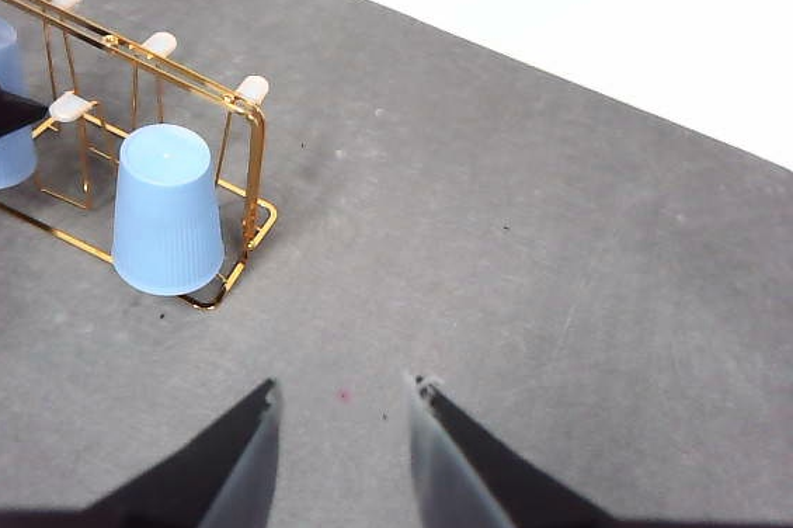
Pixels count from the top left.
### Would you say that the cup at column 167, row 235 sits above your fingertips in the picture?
Yes.

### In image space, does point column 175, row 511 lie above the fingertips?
No.

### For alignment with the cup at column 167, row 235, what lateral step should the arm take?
About 126 millimeters left, I think.

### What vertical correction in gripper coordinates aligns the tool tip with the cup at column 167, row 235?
Move the gripper 59 millimeters down.

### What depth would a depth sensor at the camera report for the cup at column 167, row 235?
Roughly 427 millimeters from the viewpoint.

